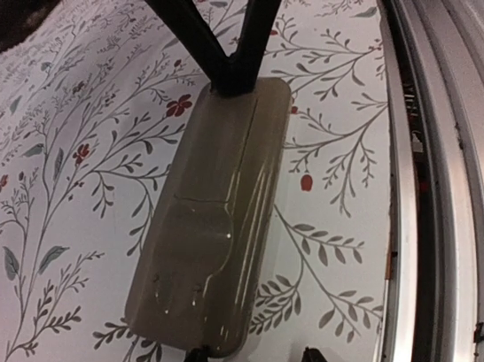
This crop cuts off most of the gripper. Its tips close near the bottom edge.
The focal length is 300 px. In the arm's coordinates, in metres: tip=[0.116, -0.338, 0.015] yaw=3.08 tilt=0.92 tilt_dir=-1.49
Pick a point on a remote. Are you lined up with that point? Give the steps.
Remote: at (208, 221)
Going straight down, the gripper lands at: (261, 359)
Offset right in the picture ≈ -0.015 m
Offset up in the picture ≈ 0.048 m
Picture right, in the arm's axes = (cos(yaw), sin(yaw)) = (cos(3.08), sin(3.08)) = (-0.998, 0.062)
Picture up, in the arm's axes = (-sin(yaw), cos(yaw)) = (-0.062, -0.998)
Move = offset right · picture right + offset up · picture up = -0.015 · (-0.998, 0.062) + 0.048 · (-0.062, -0.998) = (0.012, -0.049) m
Target = tip + move = (0.116, -0.338) + (0.012, -0.049) = (0.128, -0.387) m
Distance to move = √(0.012² + (-0.049)²) = 0.050 m
Lined up (within 0.02 m)? 0.050 ≥ 0.02, so no
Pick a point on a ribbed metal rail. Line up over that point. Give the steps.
Ribbed metal rail: at (470, 221)
Going straight down, the gripper lands at: (261, 359)
Offset right in the picture ≈ 0.093 m
Offset up in the picture ≈ 0.048 m
Picture right, in the arm's axes = (cos(yaw), sin(yaw)) = (cos(3.08), sin(3.08)) = (-0.998, 0.062)
Picture up, in the arm's axes = (-sin(yaw), cos(yaw)) = (-0.062, -0.998)
Move = offset right · picture right + offset up · picture up = 0.093 · (-0.998, 0.062) + 0.048 · (-0.062, -0.998) = (-0.096, -0.042) m
Target = tip + move = (0.116, -0.338) + (-0.096, -0.042) = (0.020, -0.380) m
Distance to move = √((-0.096)² + (-0.042)²) = 0.105 m
Already lined up (within 0.02 m)? 0.105 ≥ 0.02, so no
